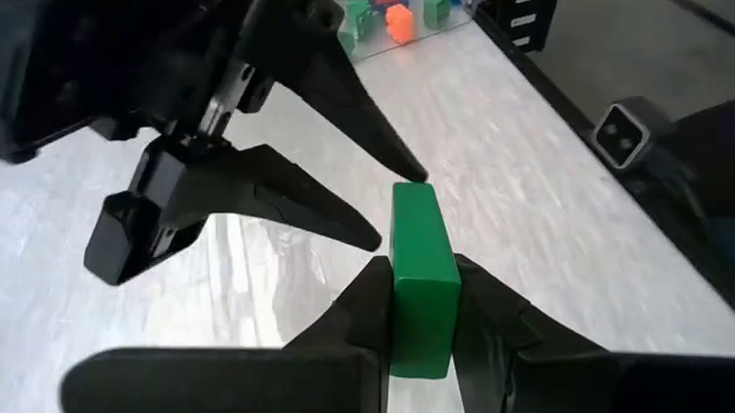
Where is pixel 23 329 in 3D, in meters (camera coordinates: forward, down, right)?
(0.307, 0.099, -0.278)

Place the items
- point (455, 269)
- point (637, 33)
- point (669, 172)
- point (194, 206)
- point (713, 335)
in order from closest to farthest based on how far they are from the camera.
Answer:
point (455, 269) < point (194, 206) < point (713, 335) < point (669, 172) < point (637, 33)

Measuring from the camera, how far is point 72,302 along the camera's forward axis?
317mm

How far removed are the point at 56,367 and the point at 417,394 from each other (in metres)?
0.269

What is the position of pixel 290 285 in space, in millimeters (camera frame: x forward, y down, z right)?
(306, 63, -61)

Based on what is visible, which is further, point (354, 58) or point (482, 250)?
point (354, 58)

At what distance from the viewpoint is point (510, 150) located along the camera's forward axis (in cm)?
36.2

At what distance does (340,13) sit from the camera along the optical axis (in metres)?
0.148

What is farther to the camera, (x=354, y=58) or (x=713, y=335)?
(x=354, y=58)

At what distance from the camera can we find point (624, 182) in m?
0.315

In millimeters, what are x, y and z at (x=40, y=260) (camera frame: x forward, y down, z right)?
(345, 49, -296)

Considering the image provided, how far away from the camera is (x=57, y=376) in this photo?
0.922ft

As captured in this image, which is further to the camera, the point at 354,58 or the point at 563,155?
the point at 354,58

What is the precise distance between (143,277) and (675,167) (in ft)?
1.414

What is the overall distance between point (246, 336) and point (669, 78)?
1855 mm

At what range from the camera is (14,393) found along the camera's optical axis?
0.909ft

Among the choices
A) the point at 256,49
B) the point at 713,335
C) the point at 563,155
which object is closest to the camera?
the point at 256,49

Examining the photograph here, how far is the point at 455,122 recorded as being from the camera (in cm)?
39.3

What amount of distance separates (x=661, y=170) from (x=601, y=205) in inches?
1.87

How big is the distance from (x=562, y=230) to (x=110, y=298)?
1.227 ft

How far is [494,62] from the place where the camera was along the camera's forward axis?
17.50 inches

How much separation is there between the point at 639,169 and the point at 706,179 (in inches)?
1.69

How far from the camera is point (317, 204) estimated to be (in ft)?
0.489
